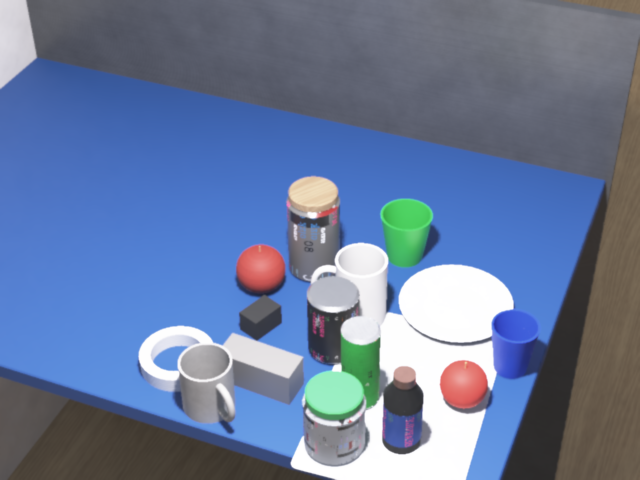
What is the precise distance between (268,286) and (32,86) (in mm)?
795

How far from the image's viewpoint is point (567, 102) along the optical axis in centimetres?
190.5

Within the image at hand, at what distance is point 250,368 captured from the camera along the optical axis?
1.561 m

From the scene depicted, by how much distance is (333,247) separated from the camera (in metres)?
1.735

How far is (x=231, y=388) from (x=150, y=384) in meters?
0.137

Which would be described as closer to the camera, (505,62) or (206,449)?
(505,62)

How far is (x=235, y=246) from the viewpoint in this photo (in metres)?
1.838

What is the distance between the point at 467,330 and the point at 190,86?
829 millimetres

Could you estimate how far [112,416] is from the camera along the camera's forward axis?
8.996 feet

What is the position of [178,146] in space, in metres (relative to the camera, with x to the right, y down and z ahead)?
(-0.257, -0.170, 2.060)

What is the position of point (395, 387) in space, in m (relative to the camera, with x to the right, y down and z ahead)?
(0.096, 0.188, 1.442)

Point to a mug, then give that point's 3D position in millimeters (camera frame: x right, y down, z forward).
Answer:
(210, 393), at (-146, 204, 1509)

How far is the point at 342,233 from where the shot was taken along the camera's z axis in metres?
1.861

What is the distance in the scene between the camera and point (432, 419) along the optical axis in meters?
1.546

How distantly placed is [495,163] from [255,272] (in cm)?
54.3

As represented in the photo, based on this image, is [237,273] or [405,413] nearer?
[405,413]

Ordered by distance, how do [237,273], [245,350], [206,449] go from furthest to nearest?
[206,449] → [237,273] → [245,350]

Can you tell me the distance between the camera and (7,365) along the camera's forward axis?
163.4 cm

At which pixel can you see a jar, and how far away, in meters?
[312, 226], 1.692 meters
